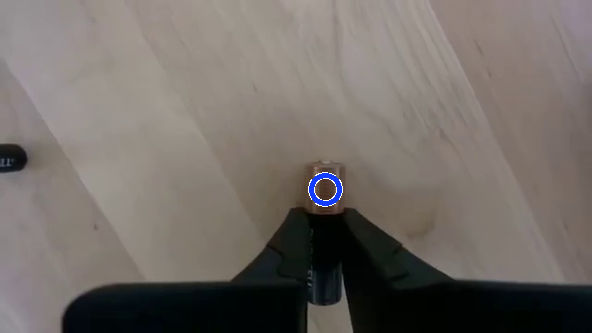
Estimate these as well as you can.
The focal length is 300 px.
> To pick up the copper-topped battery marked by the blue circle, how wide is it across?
About 1.2 centimeters
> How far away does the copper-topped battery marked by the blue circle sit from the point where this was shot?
About 9.4 centimeters
